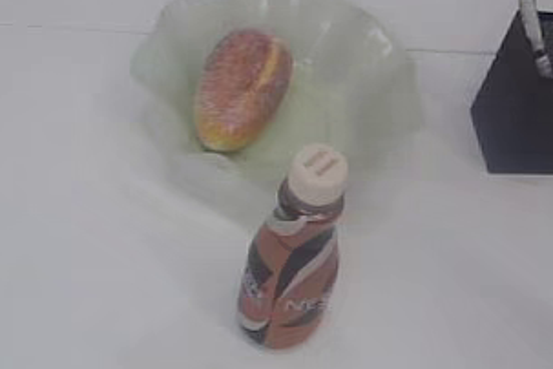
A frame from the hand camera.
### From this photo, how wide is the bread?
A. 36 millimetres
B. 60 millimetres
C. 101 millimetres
B.

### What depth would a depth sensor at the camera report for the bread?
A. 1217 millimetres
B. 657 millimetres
B.

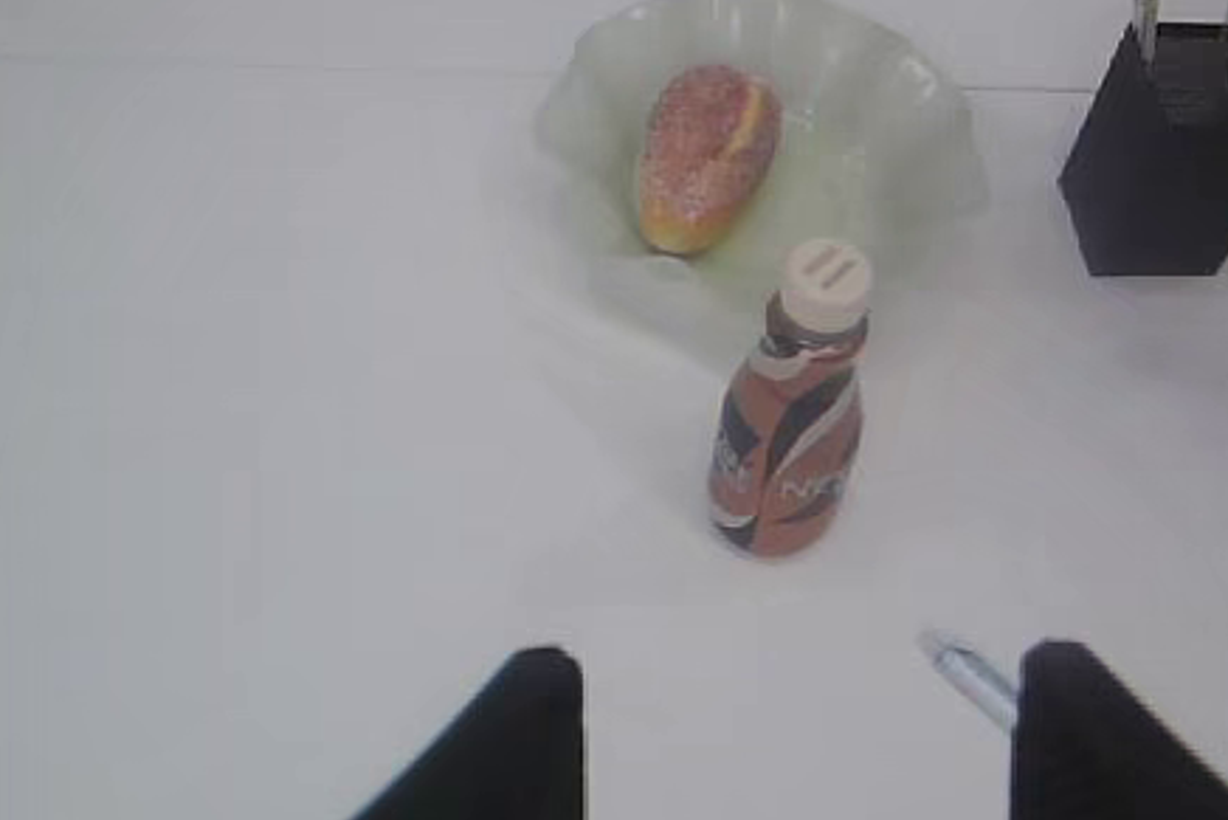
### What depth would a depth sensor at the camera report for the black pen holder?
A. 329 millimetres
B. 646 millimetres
B.

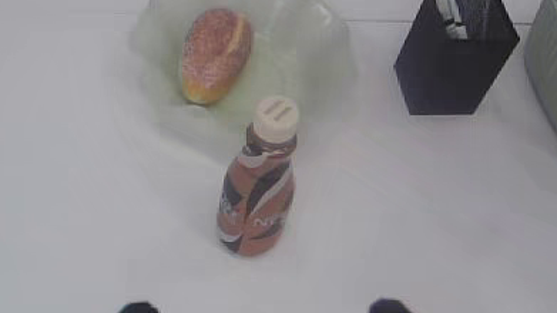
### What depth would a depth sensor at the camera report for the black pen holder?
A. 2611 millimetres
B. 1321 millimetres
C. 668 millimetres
C.

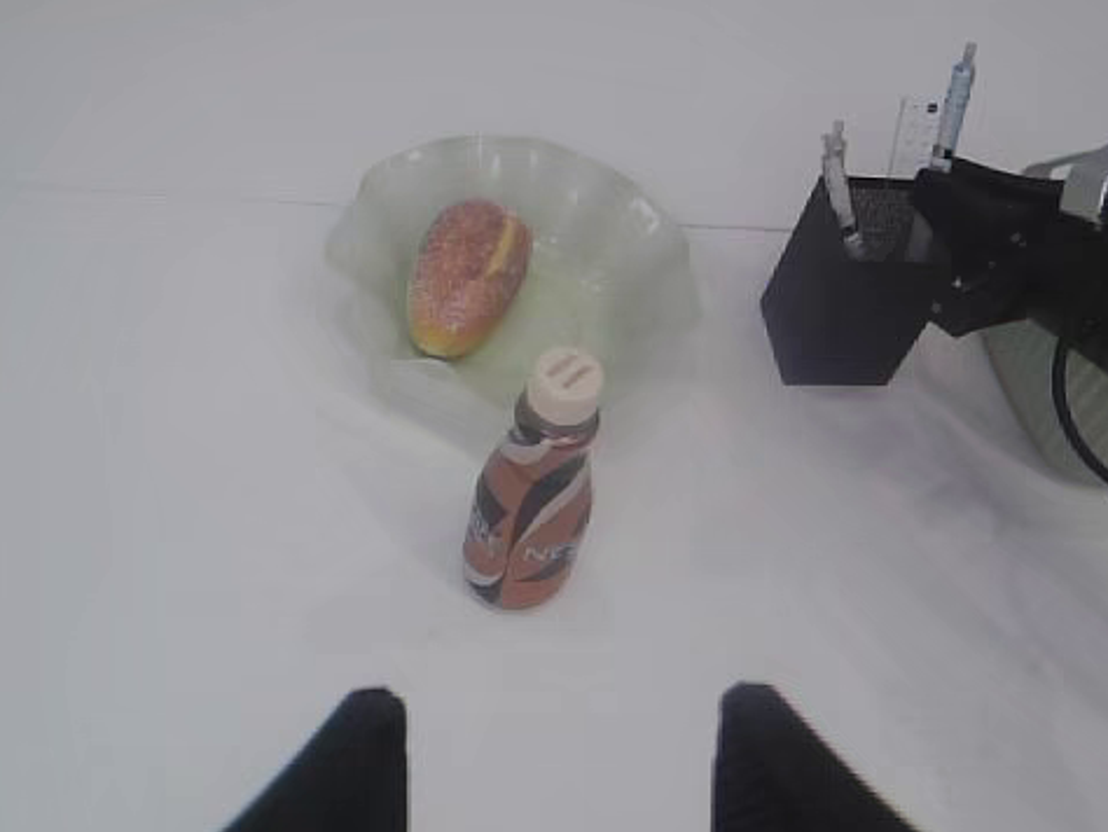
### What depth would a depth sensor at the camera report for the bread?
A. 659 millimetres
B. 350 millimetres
A.

